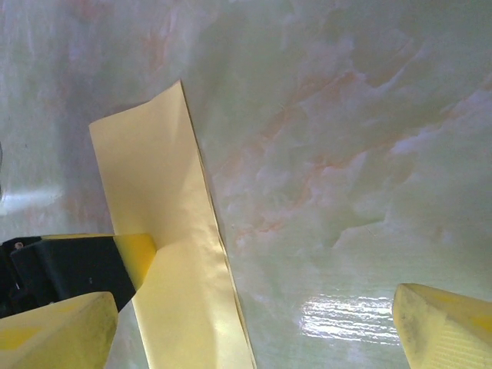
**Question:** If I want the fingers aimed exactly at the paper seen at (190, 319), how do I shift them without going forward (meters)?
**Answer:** 0.043 meters to the left, 0.102 meters down

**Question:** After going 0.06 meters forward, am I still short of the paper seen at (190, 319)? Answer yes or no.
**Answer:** yes

